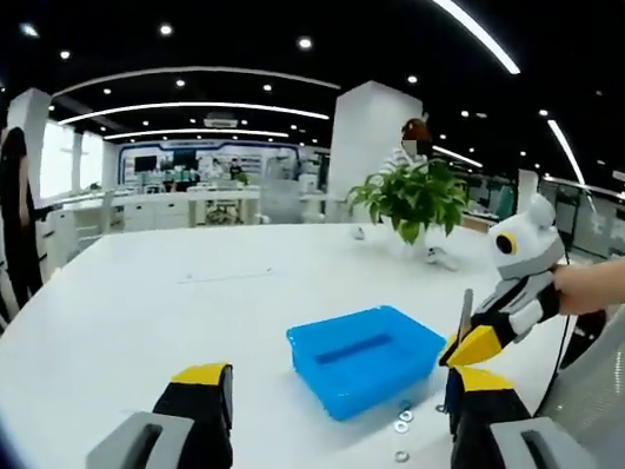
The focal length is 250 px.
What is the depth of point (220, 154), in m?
4.358
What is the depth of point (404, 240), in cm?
77.0
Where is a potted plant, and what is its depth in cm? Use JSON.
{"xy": [419, 197], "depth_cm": 69.4}
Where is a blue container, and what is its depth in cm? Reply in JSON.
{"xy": [359, 358], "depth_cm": 31.1}
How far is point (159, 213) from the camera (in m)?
1.940
